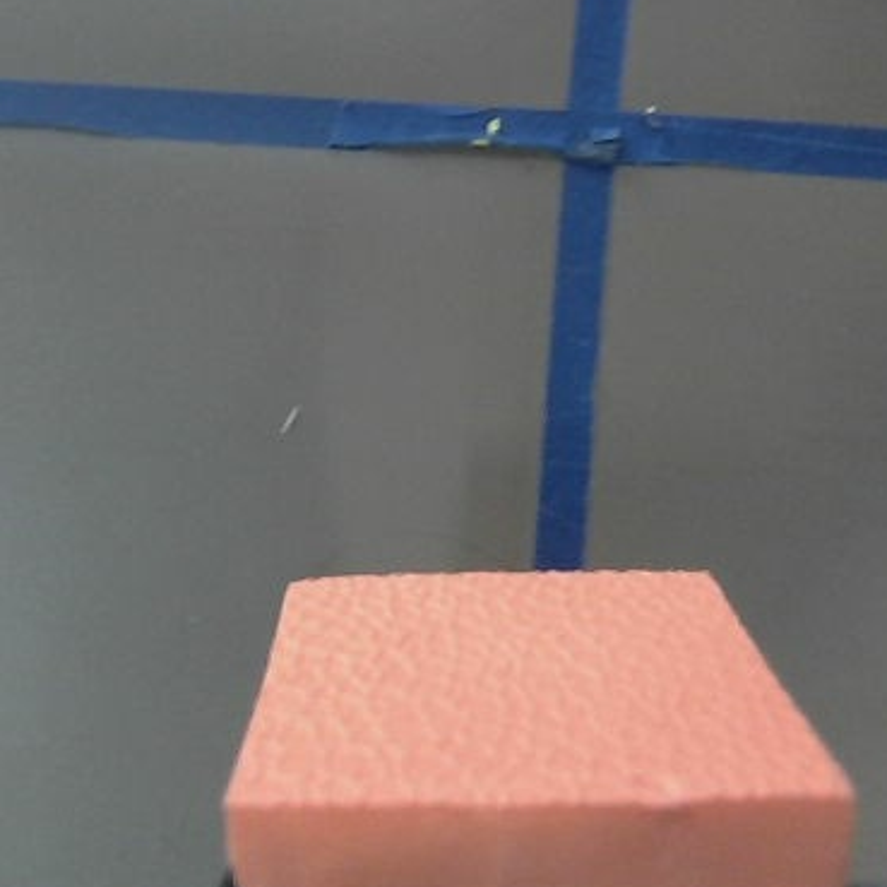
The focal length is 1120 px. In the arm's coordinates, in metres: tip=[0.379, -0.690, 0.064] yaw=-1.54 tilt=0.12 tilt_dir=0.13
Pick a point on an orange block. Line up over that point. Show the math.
Orange block: pixel (520, 784)
Spot straight below the gripper: (492, 718)
Gap right in the image ≈ -0.001 m
Gap up in the image ≈ 0.023 m, ignoring height (the point only appears below the landing spot because of the viewpoint)
Image right, in the arm's axes = (cos(yaw), sin(yaw)) = (cos(-1.54), sin(-1.54)) = (0.031, -1.000)
Image up, in the arm's axes = (-sin(yaw), cos(yaw)) = (1.000, 0.031)
Move = gap right × image right + gap up × image up = -0.001 × (0.031, -1.000) + 0.023 × (1.000, 0.031) = (0.023, 0.002) m
Target = tip + move = (0.379, -0.690) + (0.023, 0.002) = (0.402, -0.688) m
Distance to move = √(0.023² + 0.002²) = 0.023 m
Already lined up (within 0.02 m)? 0.023 ≥ 0.02, so no
